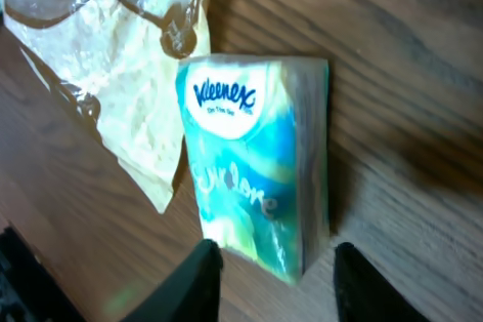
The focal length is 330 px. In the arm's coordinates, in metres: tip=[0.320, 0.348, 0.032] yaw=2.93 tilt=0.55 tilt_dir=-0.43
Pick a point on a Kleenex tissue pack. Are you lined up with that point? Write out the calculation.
Kleenex tissue pack: at (256, 162)
Where the gripper would land: (309, 231)
Error right in the image ≈ -0.015 m
Error up in the image ≈ 0.023 m
Image right, in the arm's axes = (cos(yaw), sin(yaw)) = (cos(2.93), sin(2.93)) = (-0.978, 0.210)
Image up, in the arm's axes = (-sin(yaw), cos(yaw)) = (-0.210, -0.978)
Move = error right × image right + error up × image up = -0.015 × (-0.978, 0.210) + 0.023 × (-0.210, -0.978) = (0.010, -0.026) m
New position = tip + move = (0.320, 0.348) + (0.010, -0.026) = (0.330, 0.322) m
Length of the move = √(0.010² + (-0.026)²) = 0.028 m
Lined up (within 0.02 m)? 0.028 ≥ 0.02, so no
